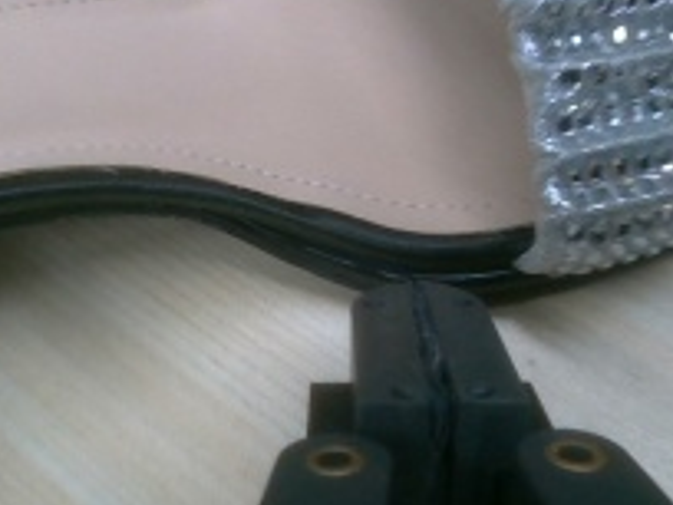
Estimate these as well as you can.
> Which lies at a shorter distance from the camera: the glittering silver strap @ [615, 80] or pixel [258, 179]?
glittering silver strap @ [615, 80]
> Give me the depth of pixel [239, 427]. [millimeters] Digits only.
123
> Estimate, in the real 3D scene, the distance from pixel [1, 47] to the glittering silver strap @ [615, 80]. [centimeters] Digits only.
10.7
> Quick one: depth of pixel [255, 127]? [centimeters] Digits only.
13.5
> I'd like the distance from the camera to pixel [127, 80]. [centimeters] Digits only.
13.6
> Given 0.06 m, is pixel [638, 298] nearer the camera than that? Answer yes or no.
no
